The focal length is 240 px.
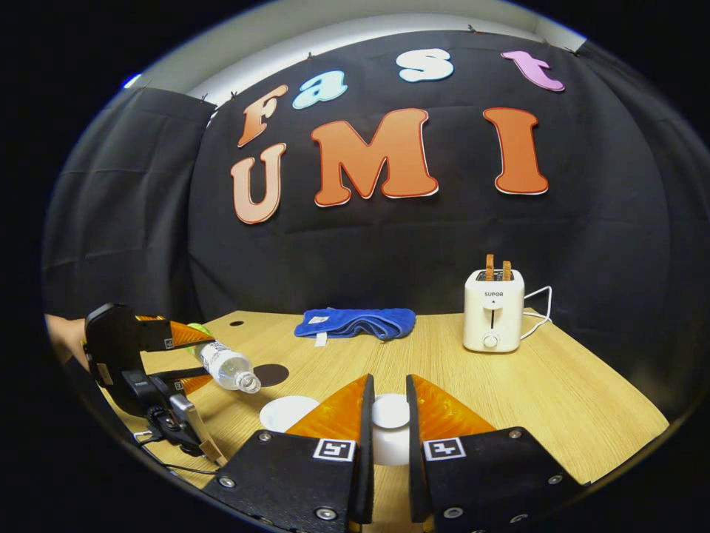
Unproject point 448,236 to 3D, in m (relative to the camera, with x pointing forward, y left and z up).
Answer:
(0.582, -0.244, 0.091)

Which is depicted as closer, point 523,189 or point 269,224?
point 523,189

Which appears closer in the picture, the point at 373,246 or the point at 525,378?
the point at 525,378

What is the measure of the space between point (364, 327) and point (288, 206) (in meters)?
0.507

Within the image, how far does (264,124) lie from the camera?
771mm

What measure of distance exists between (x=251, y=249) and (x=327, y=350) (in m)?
0.548

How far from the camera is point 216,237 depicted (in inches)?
36.39

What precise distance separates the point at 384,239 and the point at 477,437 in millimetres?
619

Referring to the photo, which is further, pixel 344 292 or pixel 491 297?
pixel 344 292

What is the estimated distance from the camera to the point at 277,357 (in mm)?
506

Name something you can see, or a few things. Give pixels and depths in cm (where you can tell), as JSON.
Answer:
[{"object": "table", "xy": [577, 414]}, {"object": "toaster", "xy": [493, 310], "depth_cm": 36.6}, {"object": "open teacup", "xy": [284, 412]}, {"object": "water bottle", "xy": [226, 366]}, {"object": "white lid", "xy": [390, 412]}]

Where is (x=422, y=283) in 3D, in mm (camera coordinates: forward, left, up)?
(643, -190, -53)

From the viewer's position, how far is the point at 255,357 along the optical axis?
1.674 ft

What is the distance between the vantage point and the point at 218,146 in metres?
0.914

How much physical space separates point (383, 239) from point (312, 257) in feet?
0.806

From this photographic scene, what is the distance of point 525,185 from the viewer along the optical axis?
44.5 cm

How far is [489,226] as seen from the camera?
1.731 feet

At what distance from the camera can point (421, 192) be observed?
22.92 inches
